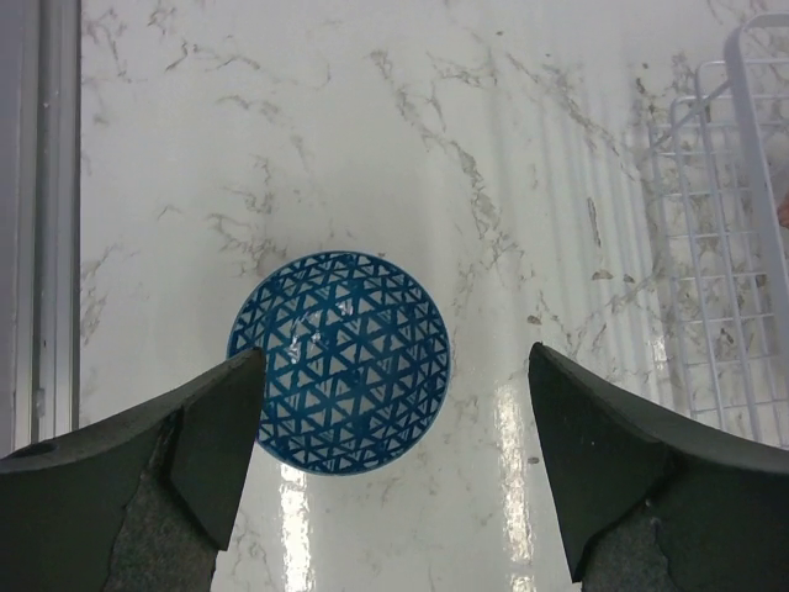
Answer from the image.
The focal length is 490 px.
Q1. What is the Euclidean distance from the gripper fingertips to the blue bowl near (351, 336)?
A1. Roughly 157 millimetres.

